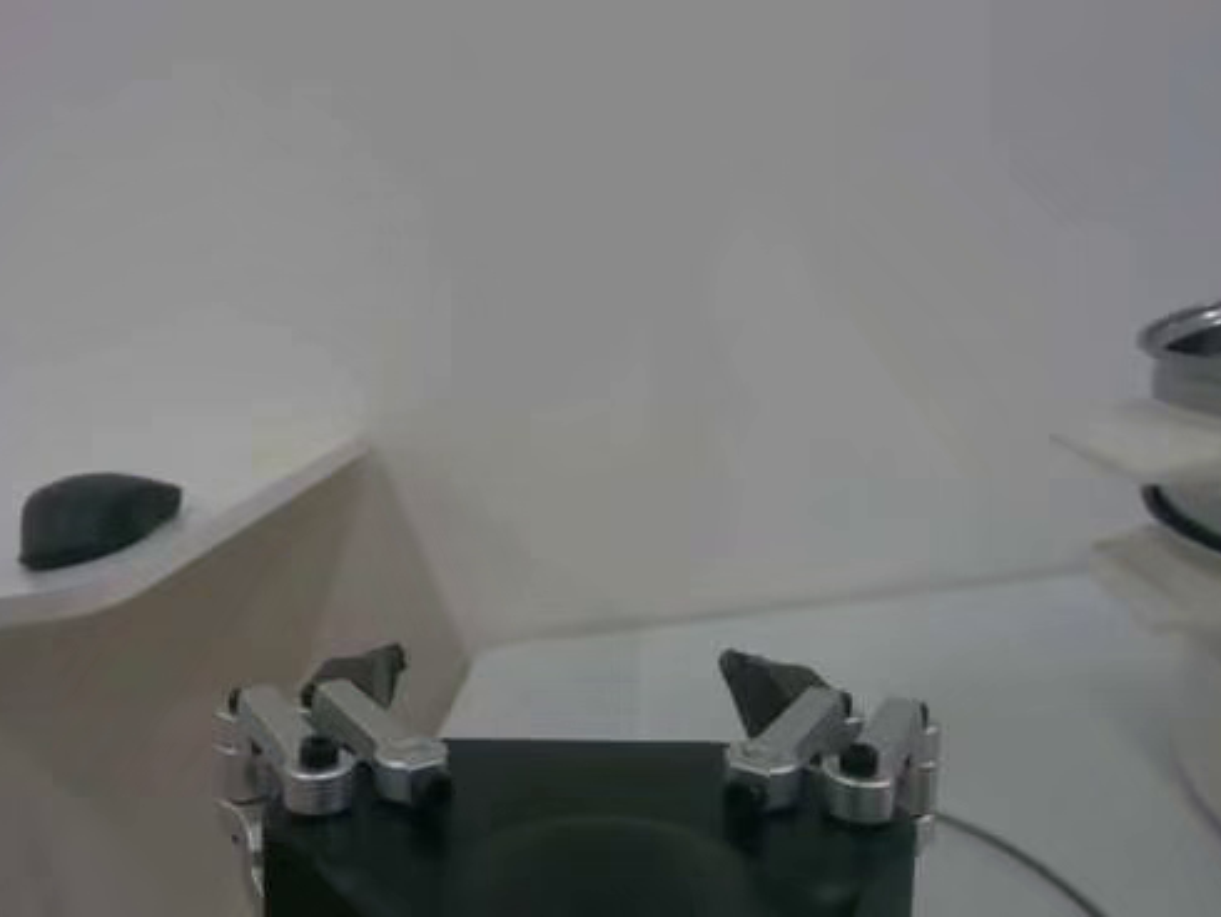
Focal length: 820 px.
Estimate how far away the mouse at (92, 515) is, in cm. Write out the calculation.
Actual span ≈ 8.9 cm
Endpoints: (20, 534), (179, 494)
Apparent span = sqrt((179 - 20)^2 + (534 - 494)^2) = 164 px
Distance from the camera = focal length * actual span / apparent span = 820 * 8.9 / 164 = 44.5 cm
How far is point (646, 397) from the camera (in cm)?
65.1
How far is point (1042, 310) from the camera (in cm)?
58.8
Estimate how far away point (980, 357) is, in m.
0.604
